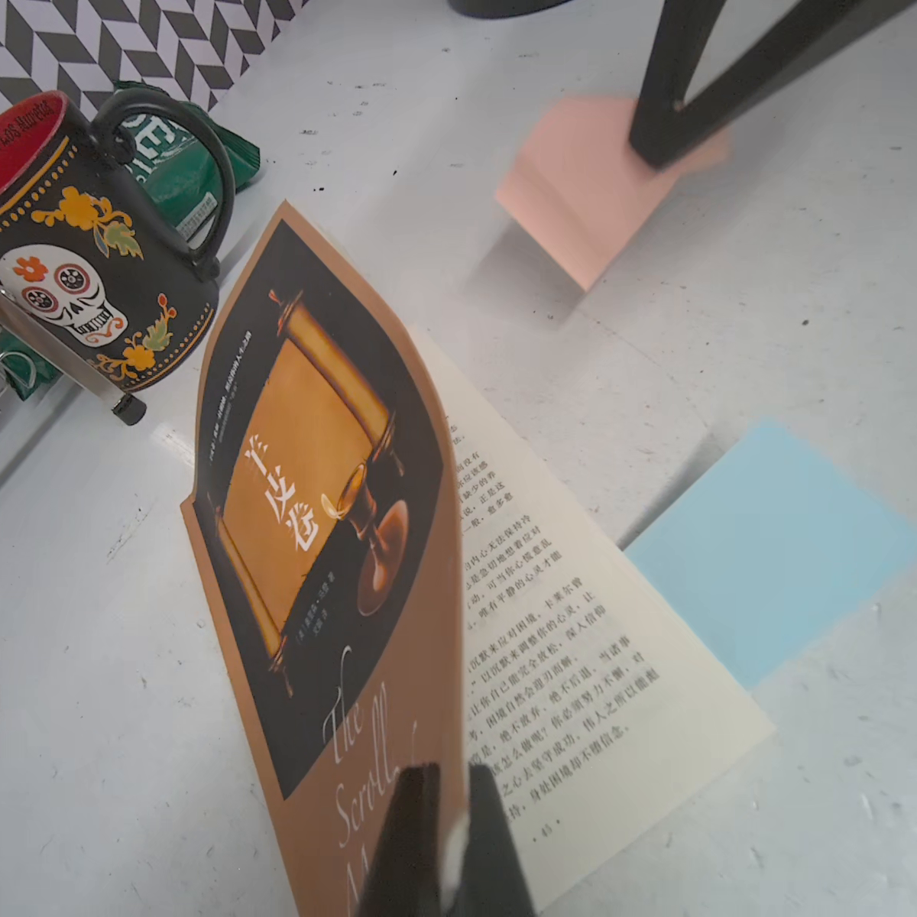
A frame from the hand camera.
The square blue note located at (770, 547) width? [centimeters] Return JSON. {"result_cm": 6.8}
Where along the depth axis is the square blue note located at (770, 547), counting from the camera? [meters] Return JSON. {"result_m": 0.164}
